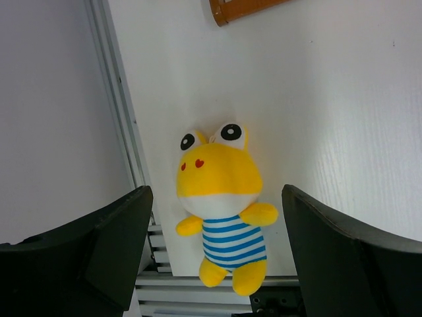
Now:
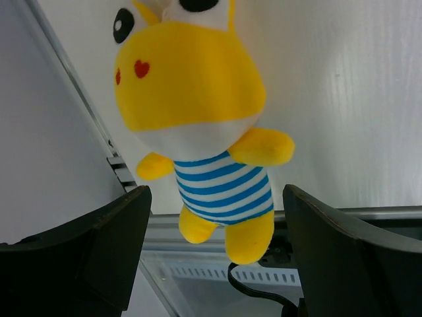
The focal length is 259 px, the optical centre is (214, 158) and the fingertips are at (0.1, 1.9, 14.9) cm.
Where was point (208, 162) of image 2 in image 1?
[225, 221]
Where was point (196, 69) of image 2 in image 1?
[226, 166]
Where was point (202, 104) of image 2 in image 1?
[227, 183]
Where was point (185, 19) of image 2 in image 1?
[222, 142]
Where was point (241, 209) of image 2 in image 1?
[244, 255]
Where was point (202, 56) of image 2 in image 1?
[230, 160]
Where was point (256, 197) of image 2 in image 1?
[254, 247]
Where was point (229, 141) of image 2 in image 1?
[240, 208]
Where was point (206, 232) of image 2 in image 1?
[218, 278]
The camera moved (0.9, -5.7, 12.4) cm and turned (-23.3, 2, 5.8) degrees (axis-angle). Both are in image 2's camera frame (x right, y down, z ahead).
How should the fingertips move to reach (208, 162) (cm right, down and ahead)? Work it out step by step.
Match in image 1: (225, 221)
Lens distortion: small
With the camera's turn undone = (225, 221) rotated by (23.3, -2, -5.8) degrees = (217, 113)
Parallax in y = 113 - 162 = -49 px
Pixels from centre = 113 - 158 = -45 px
Depth = (focal length * move down - pixels from centre * move ahead) / parallax = (259 * (-5.7) - (-45) * 12.4) / (-49) = (-1476.3 - (-558)) / (-49) = -918.3 / (-49) = 18.7 cm
Right of the camera = (x - centre x) * depth / focal length = (208 - 214) * 18.7 / 259 = -0.4 cm
Down from the camera = (y - centre y) * depth / focal length = (162 - 158) * 18.7 / 259 = 0.3 cm
Offset = (right, down, depth) - fingertips = (-0.4, 0.3, 18.7) - (0.1, 1.9, 14.9) = (-0.5, -1.6, 3.8) cm
Between the fingers? no
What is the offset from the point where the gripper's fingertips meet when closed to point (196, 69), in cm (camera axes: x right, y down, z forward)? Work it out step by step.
Match in image 1: (226, 166)
Lens distortion: small
With the camera's turn undone = (226, 166) rotated by (23.3, -2, -5.8) degrees = (213, 55)
Parallax in x = 213 - 196 = 17 px
Pixels from centre = 213 - 214 = -1 px
Depth = (focal length * move right - pixels from centre * move ahead) / parallax = (259 * 0.9 - (-1) * 12.4) / 17 = (233.1 - (-12.4)) / 17 = 245.5 / 17 = 14.4 cm
Right of the camera = (x - centre x) * depth / focal length = (196 - 214) * 14.4 / 259 = -1.0 cm
Down from the camera = (y - centre y) * depth / focal length = (69 - 158) * 14.4 / 259 = -4.9 cm
Offset = (right, down, depth) - fingertips = (-1.0, -4.9, 14.4) - (0.1, 1.9, 14.9) = (-1.1, -6.8, -0.5) cm
Between the fingers? no
